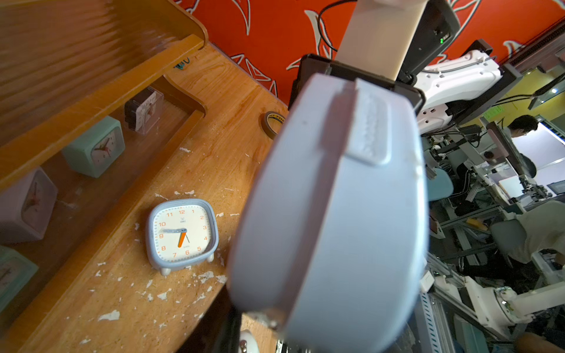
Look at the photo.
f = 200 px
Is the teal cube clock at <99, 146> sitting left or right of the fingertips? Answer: Left
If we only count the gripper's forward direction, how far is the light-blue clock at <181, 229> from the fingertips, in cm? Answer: Around 16.0 centimeters
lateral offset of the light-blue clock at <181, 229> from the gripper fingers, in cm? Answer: Left by 15.3 centimeters
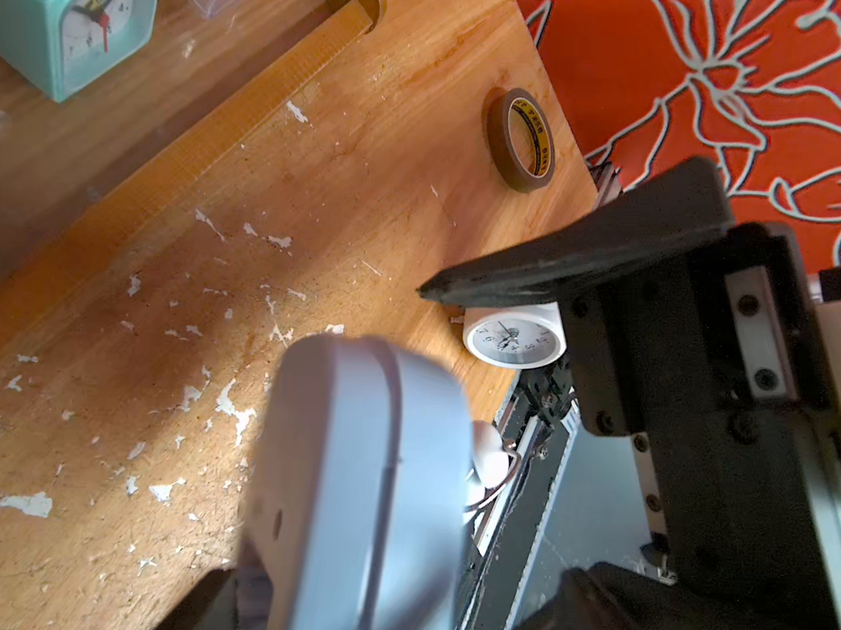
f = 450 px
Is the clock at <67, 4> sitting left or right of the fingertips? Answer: Left
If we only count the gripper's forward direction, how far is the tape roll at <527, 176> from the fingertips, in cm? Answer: Around 41.9 centimeters
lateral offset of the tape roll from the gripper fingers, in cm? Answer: Right by 14.1 centimeters
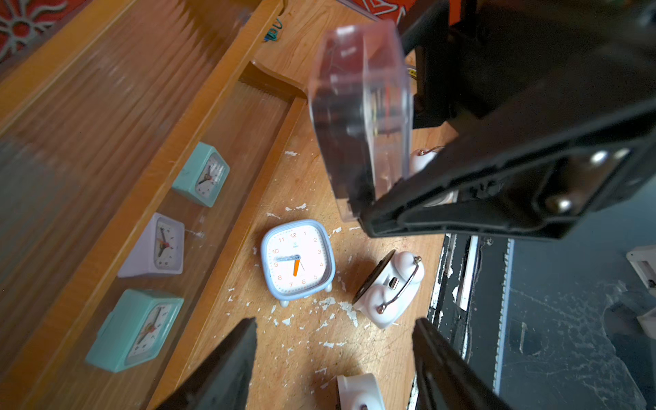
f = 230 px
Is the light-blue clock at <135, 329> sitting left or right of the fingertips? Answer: Left
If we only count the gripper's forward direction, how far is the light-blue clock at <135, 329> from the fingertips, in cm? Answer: Around 7.4 centimeters
